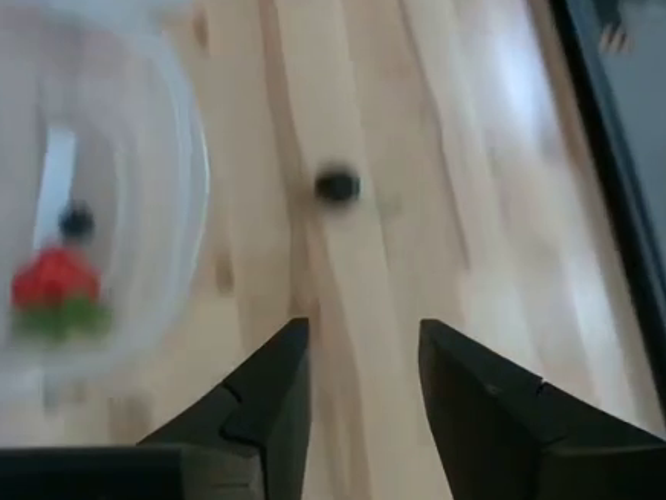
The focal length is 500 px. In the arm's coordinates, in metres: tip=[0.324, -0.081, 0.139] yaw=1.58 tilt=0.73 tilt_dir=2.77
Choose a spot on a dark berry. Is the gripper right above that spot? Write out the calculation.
Dark berry: at (75, 220)
Spot straight below the gripper: (254, 380)
Gap right in the image ≈ -0.090 m
Gap up in the image ≈ 0.071 m
Image right, in the arm's axes = (cos(yaw), sin(yaw)) = (cos(1.58), sin(1.58)) = (-0.009, 1.000)
Image up, in the arm's axes = (-sin(yaw), cos(yaw)) = (-1.000, -0.009)
Move = gap right × image right + gap up × image up = -0.090 × (-0.009, 1.000) + 0.071 × (-1.000, -0.009) = (-0.070, -0.091) m
Target = tip + move = (0.324, -0.081) + (-0.070, -0.091) = (0.254, -0.172) m
Distance to move = √((-0.070)² + (-0.091)²) = 0.115 m
Lined up (within 0.02 m)? 0.115 ≥ 0.02, so no
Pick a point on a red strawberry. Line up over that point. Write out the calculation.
Red strawberry: at (55, 288)
Spot straight below the gripper: (254, 380)
Gap right in the image ≈ -0.090 m
Gap up in the image ≈ 0.033 m
Image right, in the arm's axes = (cos(yaw), sin(yaw)) = (cos(1.58), sin(1.58)) = (-0.009, 1.000)
Image up, in the arm's axes = (-sin(yaw), cos(yaw)) = (-1.000, -0.009)
Move = gap right × image right + gap up × image up = -0.090 × (-0.009, 1.000) + 0.033 × (-1.000, -0.009) = (-0.032, -0.090) m
Target = tip + move = (0.324, -0.081) + (-0.032, -0.090) = (0.292, -0.171) m
Distance to move = √((-0.032)² + (-0.090)²) = 0.096 m
Lined up before moving (within 0.02 m)? 0.096 ≥ 0.02, so no
